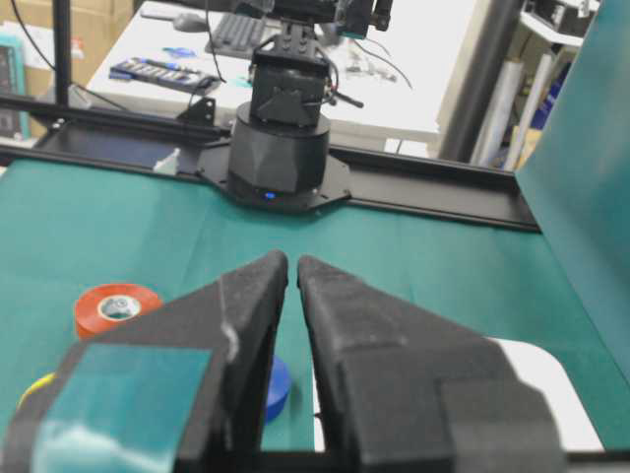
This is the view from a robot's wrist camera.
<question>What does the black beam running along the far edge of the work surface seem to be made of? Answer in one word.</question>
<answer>Metal</answer>
<question>So how far is the green cloth @ (119,231) from the spot at (241,161), in m?</question>
<answer>0.196 metres</answer>
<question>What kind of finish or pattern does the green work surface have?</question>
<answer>It looks plain, with no obvious pattern.</answer>
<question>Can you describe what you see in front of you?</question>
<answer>I'm looking past two dark gripper fingers at a green work surface with a few rolls of what looks like tape and a white, rounded item on it. Beyond it, the base of a black robot arm is mounted on a black rail. Behind that is a white desk with a keyboard and other electronics.</answer>
